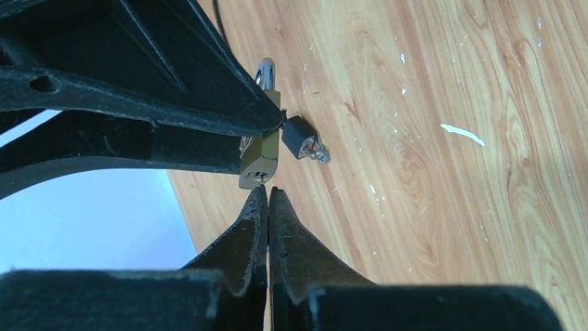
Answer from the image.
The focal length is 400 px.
The Euclidean distance from the gripper fingertips to the brass padlock @ (259, 148) is 0.02 metres.
